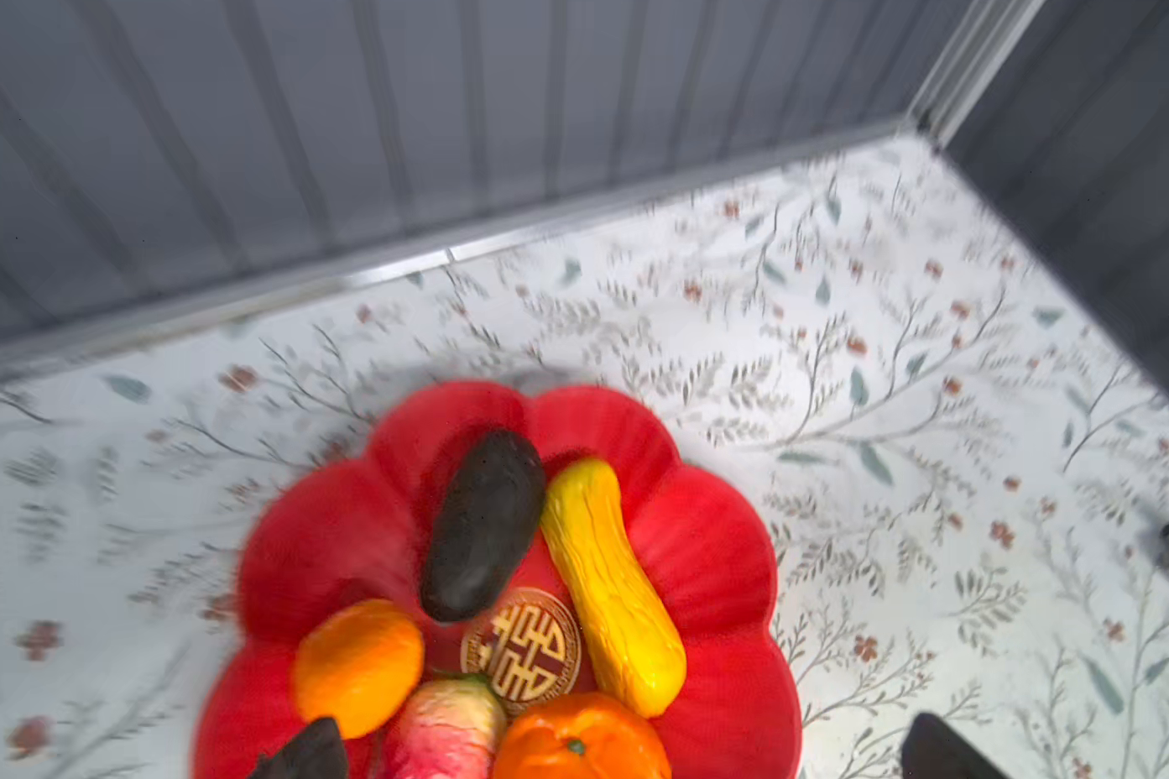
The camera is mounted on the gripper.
the dark oval avocado how wide
No need to be exact. Answer: Around 5 centimeters
Let me know the depth of the strawberry. No need to be exact. Answer: Around 23 centimeters
For this photo, is the yellow fruit near column 361, row 657 or the red flower-shaped fruit bowl closer to the camera? Answer: The yellow fruit
What distance separates the dark oval avocado from the camera? No need to be exact. Answer: Around 27 centimeters
